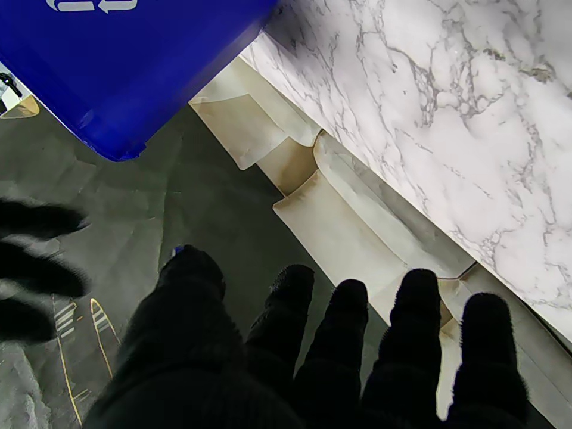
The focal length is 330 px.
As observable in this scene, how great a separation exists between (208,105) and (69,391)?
0.729 meters

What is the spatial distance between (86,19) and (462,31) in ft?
0.985

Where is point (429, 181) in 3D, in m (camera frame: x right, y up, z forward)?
(0.167, 0.038, 0.368)

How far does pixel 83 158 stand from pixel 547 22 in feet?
3.301

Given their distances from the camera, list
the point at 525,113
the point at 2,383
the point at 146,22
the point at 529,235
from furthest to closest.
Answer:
the point at 2,383 → the point at 146,22 → the point at 529,235 → the point at 525,113

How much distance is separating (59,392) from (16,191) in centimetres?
54.9

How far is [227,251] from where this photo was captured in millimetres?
737

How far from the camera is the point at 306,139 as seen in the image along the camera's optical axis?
80.5 cm

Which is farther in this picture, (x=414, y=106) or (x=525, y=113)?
(x=414, y=106)

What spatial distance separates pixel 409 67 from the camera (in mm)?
265

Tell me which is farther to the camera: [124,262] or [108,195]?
[108,195]

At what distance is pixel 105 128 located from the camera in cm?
32.3

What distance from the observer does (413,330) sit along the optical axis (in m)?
0.114

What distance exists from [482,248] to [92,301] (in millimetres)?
793

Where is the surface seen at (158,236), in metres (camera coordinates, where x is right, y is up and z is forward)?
(-0.291, -0.052, 0.770)

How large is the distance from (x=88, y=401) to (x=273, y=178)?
60.3cm

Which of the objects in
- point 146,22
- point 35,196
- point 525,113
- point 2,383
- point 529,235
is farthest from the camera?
point 35,196

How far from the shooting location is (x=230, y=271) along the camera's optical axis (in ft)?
2.357

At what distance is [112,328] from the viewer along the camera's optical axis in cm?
72.4

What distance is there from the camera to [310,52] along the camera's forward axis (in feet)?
1.288

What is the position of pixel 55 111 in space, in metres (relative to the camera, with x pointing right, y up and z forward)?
(-0.195, 0.088, 0.294)

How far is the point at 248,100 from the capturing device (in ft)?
2.945

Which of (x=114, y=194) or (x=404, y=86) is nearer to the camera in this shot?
(x=404, y=86)
